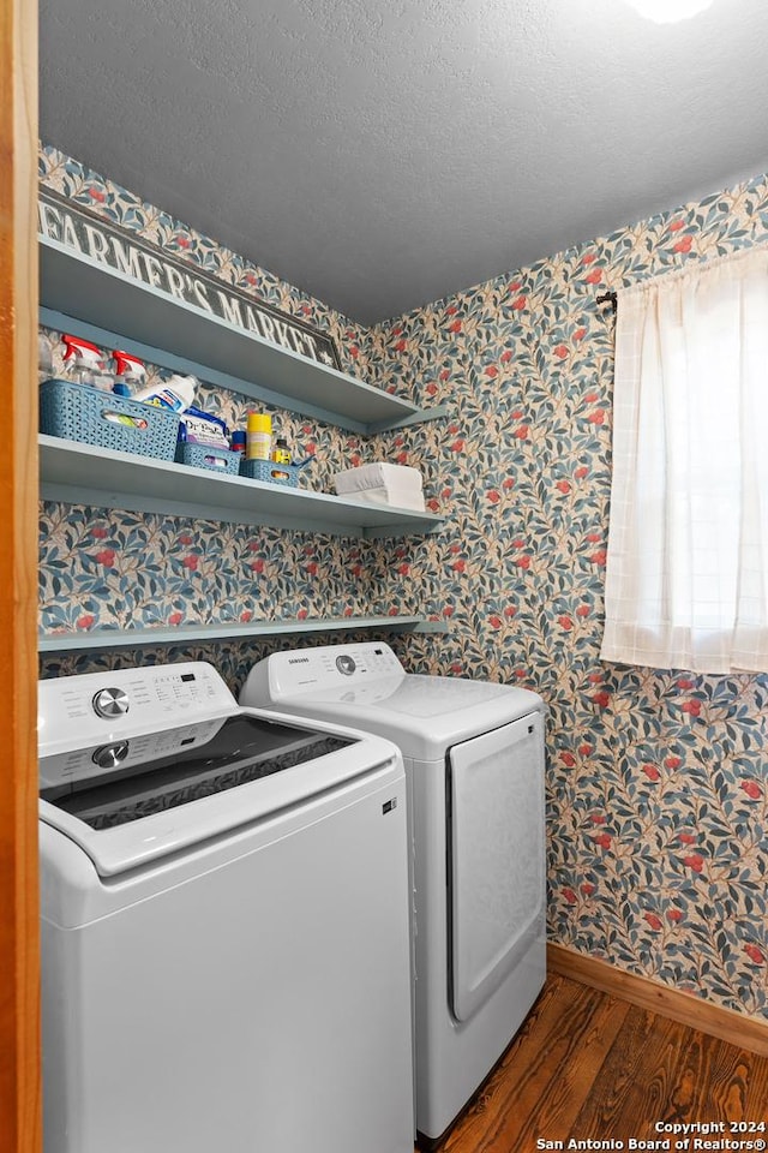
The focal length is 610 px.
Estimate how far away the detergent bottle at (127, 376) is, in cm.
164.6
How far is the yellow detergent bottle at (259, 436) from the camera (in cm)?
194.3
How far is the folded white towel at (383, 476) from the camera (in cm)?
237.9
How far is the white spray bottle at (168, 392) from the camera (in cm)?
173.2
